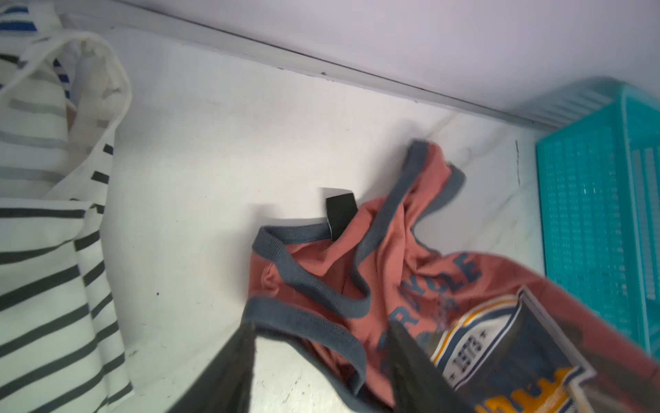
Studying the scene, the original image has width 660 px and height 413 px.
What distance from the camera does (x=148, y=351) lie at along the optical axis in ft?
0.547

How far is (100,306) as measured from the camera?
125mm

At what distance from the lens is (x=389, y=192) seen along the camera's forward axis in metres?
0.263

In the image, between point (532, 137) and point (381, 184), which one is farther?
point (532, 137)

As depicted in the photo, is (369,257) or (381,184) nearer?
(369,257)

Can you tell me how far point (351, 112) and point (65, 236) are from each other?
0.234 meters

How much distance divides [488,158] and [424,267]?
215 millimetres

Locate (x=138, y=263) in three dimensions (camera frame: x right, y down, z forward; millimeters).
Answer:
(-137, 41, 168)

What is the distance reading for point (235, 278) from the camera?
7.62 inches

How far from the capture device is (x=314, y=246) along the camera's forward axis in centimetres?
22.0

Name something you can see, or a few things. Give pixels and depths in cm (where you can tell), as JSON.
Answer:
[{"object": "navy-bound straps", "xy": [314, 282], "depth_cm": 19.1}, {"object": "printed badge", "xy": [500, 339]}]

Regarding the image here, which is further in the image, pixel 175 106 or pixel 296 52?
pixel 296 52

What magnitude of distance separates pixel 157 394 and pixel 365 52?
0.325 m

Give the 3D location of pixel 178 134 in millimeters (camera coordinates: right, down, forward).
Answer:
(-118, -52, 184)

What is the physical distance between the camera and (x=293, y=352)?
0.208 meters

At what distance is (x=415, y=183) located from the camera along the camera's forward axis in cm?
24.5

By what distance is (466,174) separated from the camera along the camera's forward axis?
1.053ft

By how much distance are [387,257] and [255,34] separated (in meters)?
0.226
